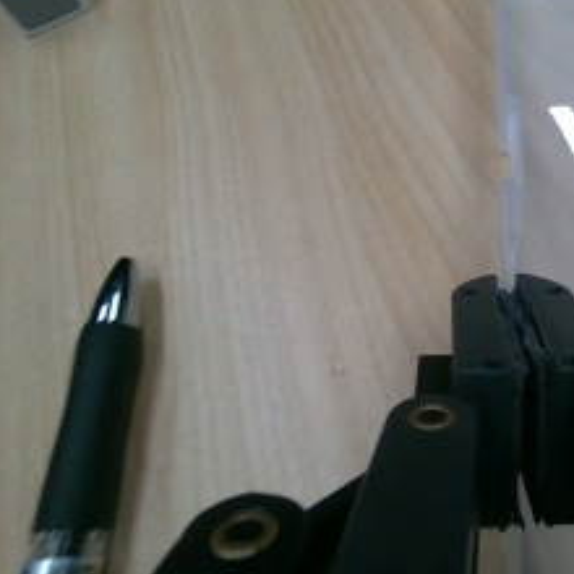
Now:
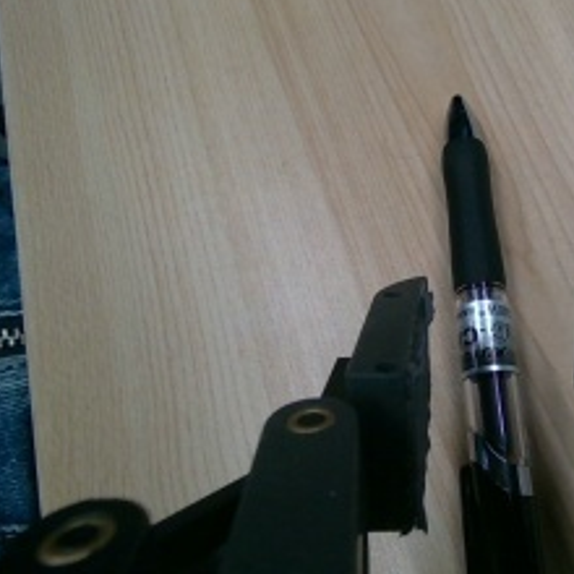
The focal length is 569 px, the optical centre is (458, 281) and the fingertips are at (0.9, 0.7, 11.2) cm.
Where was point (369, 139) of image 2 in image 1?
[30, 295]
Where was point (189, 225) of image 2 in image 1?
out of view
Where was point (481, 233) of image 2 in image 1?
[79, 462]
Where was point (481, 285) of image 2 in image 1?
[58, 532]
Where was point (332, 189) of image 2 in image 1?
out of view
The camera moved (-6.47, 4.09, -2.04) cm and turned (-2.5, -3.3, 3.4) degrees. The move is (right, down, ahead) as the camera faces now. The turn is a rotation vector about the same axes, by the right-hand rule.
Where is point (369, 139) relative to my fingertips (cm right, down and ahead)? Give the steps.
Same point in image 1: (30, 295)
Lens distortion: small
Without the rotation = (30, 295) rotated by (2.5, 3.3, -3.4) degrees = (80, 293)
Disparity in x = 80 - 369 = -289 px
Pixels from centre = 80 - 458 = -378 px
Depth = (focal length · move right - pixels from centre · move ahead) / disparity = (569 · (-6.47) - (-378) · (-2.04)) / (-289) = (-3681.43 - 771.12) / (-289) = -4452.55 / (-289) = 15.4 cm
Right of the camera = (x - centre x) · depth / focal length = (369 - 458) · 15.4 / 569 = -2.4 cm
Down from the camera = (y - centre y) · depth / focal length = (139 - 281) · 15.4 / 569 = -3.8 cm
Offset = (right, down, depth) - fingertips = (-2.4, -3.8, 15.4) - (0.9, 0.7, 11.2) = (-3.3, -4.5, 4.2) cm
Between the fingers? no
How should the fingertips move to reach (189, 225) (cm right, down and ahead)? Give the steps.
Same point in image 1: out of view, so can't triangulate
Depth by eye ≈ 14.9 cm
Right of the camera = (x - centre x) · depth / focal length = (189 - 458) · 14.9 / 569 = -7.0 cm
Down from the camera = (y - centre y) · depth / focal length = (225 - 281) · 14.9 / 569 = -1.5 cm
Offset = (right, down, depth) - fingertips = (-7.0, -1.5, 14.9) - (0.9, 0.7, 11.2) = (-7.9, -2.2, 3.7) cm
Between the fingers? no
